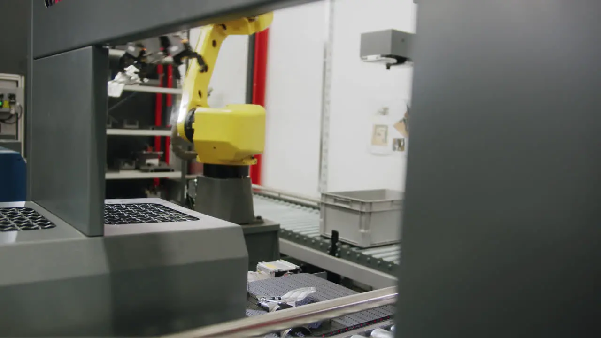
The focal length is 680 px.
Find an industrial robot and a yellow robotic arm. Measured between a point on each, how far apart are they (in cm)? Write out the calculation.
Industrial robot: at (211, 127), depth ~ 385.8 cm
Yellow robotic arm: at (229, 119), depth ~ 382.9 cm
Difference across the image ~ 11.4 cm
Depth difference = 385.8 - 382.9 = 2.9 cm
Straight-line distance = sqrt(difference across the image**2 + depth difference**2) = sqrt(11.4**2 + 2.9**2) = 11.8 cm
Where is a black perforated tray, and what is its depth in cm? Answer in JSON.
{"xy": [319, 295], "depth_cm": 279.7}
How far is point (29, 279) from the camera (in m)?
2.077
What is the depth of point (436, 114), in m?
1.643
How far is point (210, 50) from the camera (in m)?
4.035
